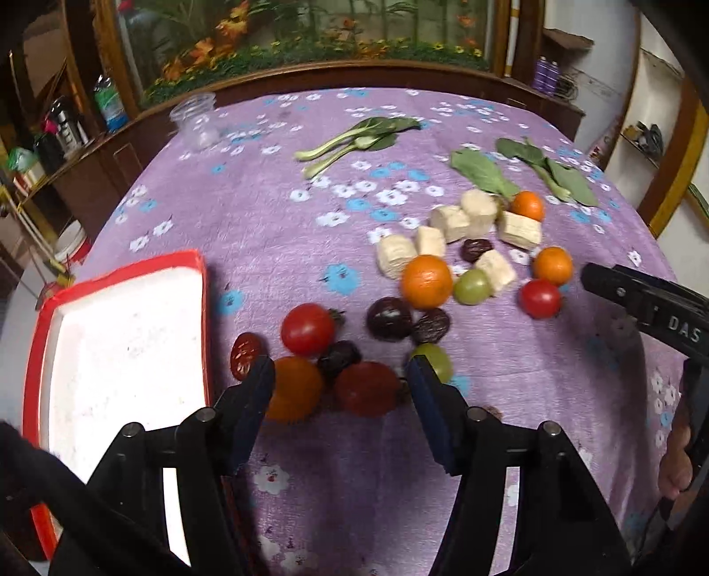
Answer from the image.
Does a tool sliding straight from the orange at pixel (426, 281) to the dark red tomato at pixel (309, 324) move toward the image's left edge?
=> yes
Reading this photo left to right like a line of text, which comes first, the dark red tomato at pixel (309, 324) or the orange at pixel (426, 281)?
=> the dark red tomato
